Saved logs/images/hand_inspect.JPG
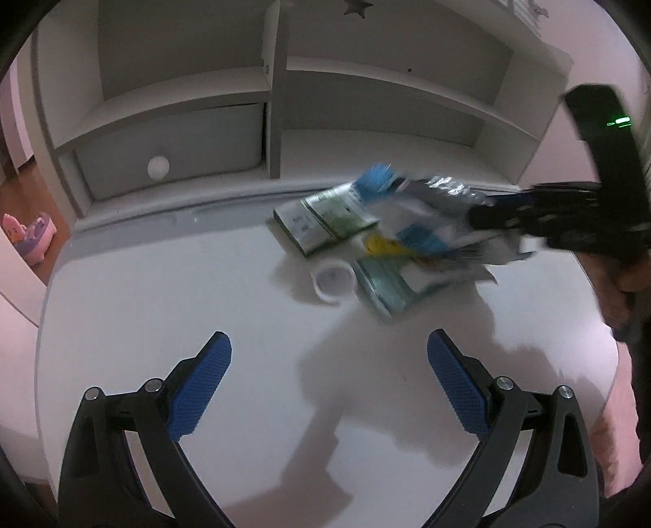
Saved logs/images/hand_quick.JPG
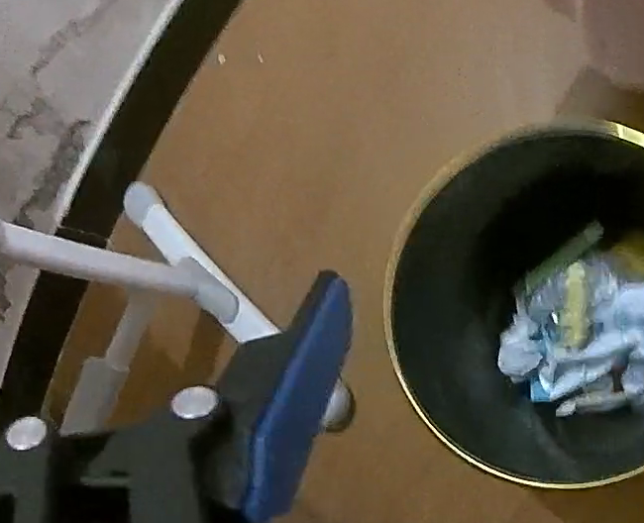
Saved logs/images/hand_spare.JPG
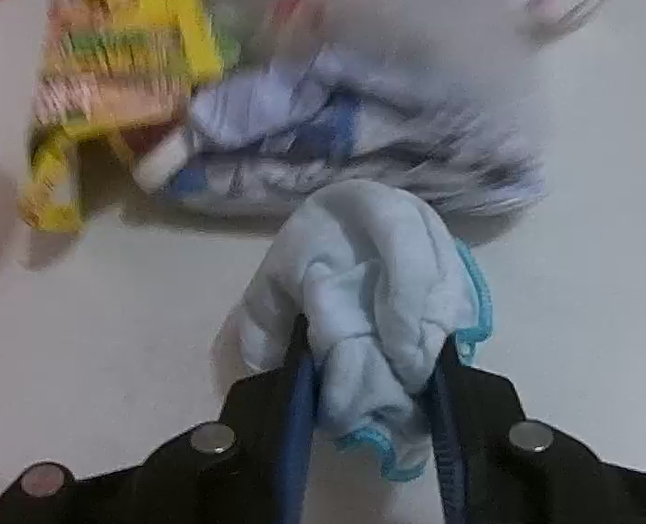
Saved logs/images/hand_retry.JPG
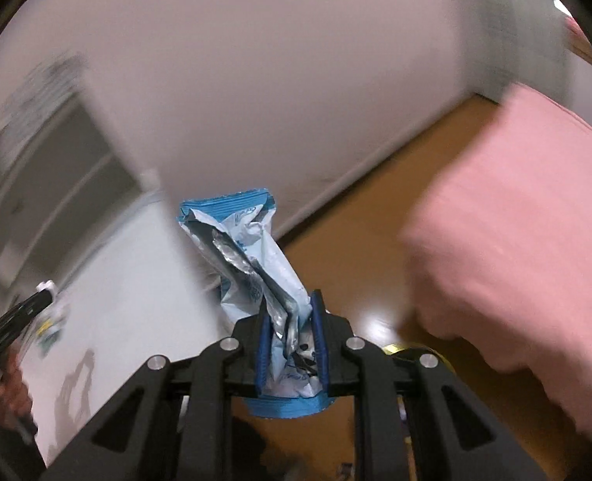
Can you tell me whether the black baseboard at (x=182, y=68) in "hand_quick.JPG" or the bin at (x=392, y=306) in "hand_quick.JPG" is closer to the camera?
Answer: The bin.
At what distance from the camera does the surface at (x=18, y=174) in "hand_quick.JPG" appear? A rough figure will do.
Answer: 890 mm.
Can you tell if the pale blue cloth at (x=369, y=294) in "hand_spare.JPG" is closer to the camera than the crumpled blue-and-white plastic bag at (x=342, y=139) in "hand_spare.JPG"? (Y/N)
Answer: Y.
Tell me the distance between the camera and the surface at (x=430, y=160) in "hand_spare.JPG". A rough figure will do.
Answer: 155 mm.
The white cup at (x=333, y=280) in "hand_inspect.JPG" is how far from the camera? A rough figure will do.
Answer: 199 mm.
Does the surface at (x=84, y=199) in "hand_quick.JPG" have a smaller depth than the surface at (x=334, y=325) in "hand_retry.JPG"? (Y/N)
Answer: N.
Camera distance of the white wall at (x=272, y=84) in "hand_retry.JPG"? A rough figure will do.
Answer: 674 mm.
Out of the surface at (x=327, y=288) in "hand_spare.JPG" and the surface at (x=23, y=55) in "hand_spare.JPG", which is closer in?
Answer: The surface at (x=327, y=288) in "hand_spare.JPG".
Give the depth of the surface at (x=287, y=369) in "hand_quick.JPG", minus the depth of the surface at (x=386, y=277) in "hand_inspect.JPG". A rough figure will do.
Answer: -102 mm.
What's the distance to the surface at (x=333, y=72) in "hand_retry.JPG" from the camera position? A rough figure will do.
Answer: 772 mm.
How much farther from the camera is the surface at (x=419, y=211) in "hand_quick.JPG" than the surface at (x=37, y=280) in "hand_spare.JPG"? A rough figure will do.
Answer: 220 mm.
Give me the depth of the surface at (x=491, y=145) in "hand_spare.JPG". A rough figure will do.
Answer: 152 mm.
